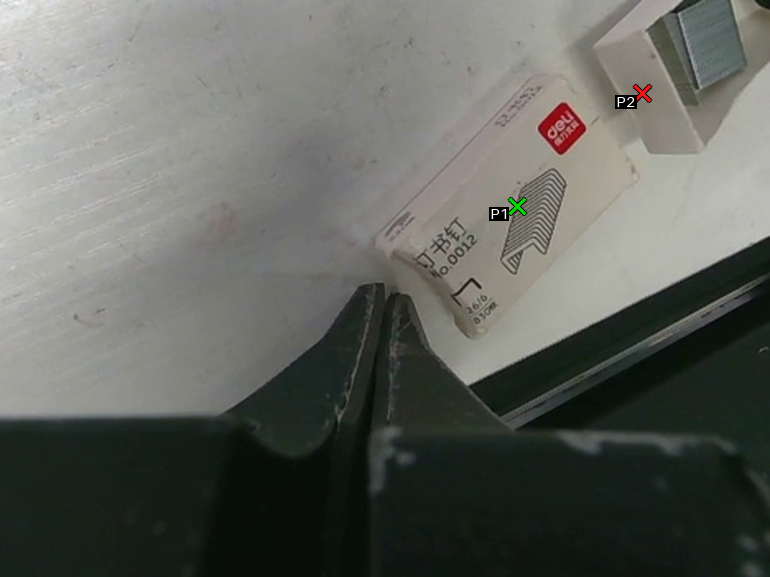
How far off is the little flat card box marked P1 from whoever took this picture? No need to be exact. It's 137 millimeters away.
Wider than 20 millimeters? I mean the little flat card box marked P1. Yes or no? Yes
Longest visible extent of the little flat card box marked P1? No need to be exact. About 50 millimeters.
